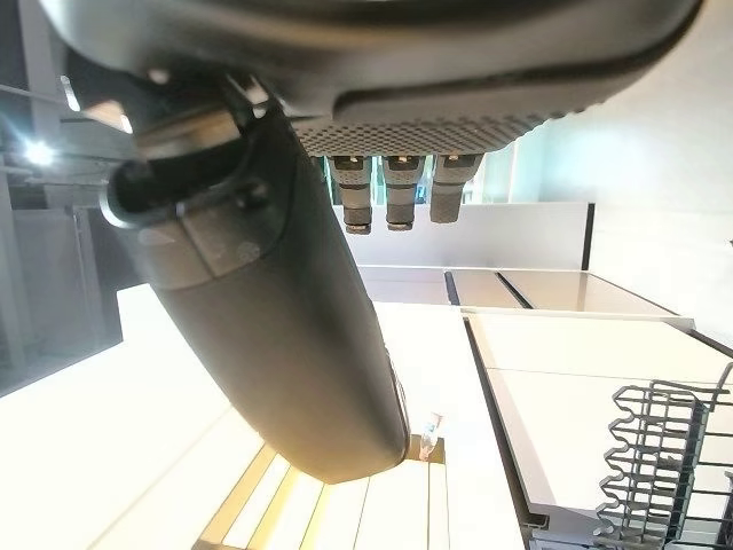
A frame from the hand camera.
**How much distance separates the camera from pixel x=591, y=39?
A. 14.9cm B. 8.1cm C. 4.4cm D. 2.4cm**
C

**At what distance from the camera does pixel x=463, y=177 appear?
A. 56.3cm B. 28.8cm C. 14.8cm**
C

**At what distance from the camera does pixel x=298, y=456 appear?
A. 8.0cm B. 13.0cm**
A

**From where this photo was taken, how far away is pixel x=328, y=316?
A. 11.8cm B. 6.3cm**
B

**I need the depth offset of pixel x=364, y=218 relative to pixel x=362, y=445, please.
A. 10.8cm B. 7.3cm**
A

**Depth of pixel x=488, y=94 from the viewer?
A. 3.2cm B. 5.3cm**
B

**Pixel x=463, y=177 and pixel x=488, y=94: distance?
A. 5.3cm B. 2.9cm C. 9.9cm D. 18.3cm**
C

**Measure how far pixel x=328, y=316 and pixel x=591, y=39 are from each other.
A. 5.5cm B. 3.3cm**
A

